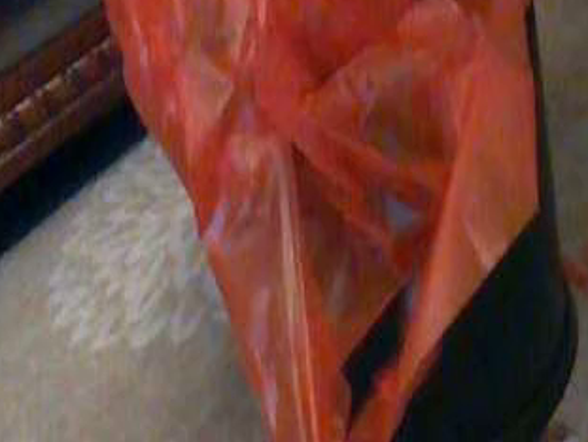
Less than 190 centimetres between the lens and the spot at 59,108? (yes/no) Yes
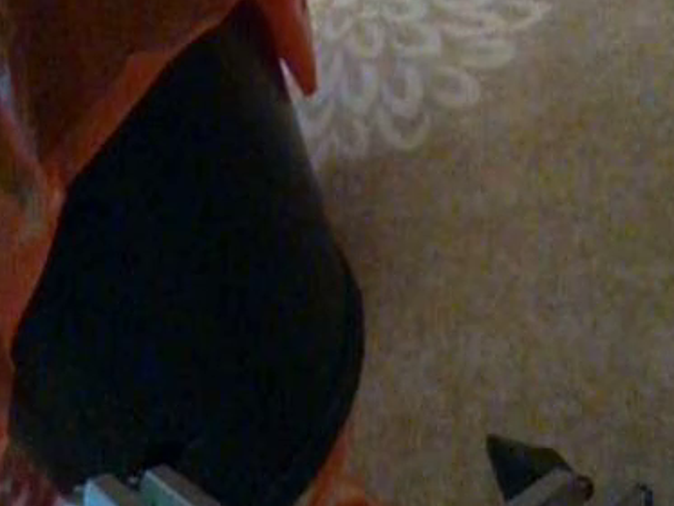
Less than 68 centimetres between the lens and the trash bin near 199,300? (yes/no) Yes
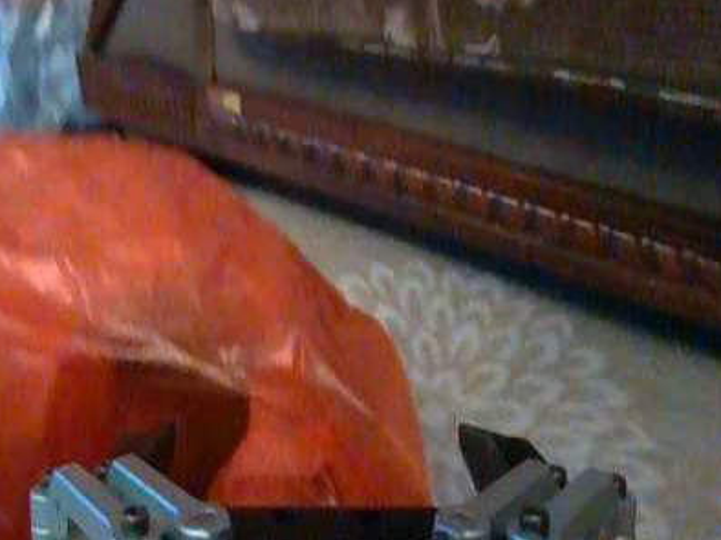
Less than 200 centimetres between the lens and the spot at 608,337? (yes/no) Yes
